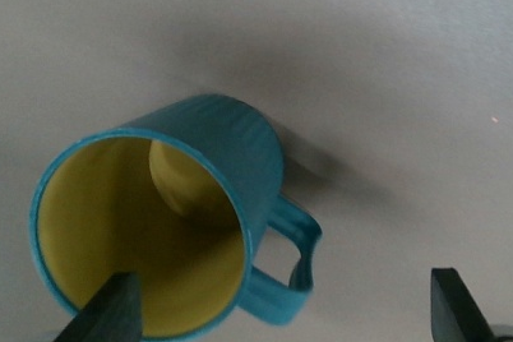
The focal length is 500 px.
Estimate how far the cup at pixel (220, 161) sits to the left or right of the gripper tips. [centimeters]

Left: 2.4cm

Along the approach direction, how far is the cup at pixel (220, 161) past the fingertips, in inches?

Approx. 0.6in

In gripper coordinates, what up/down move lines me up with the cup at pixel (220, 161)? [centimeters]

Up: 3.6cm

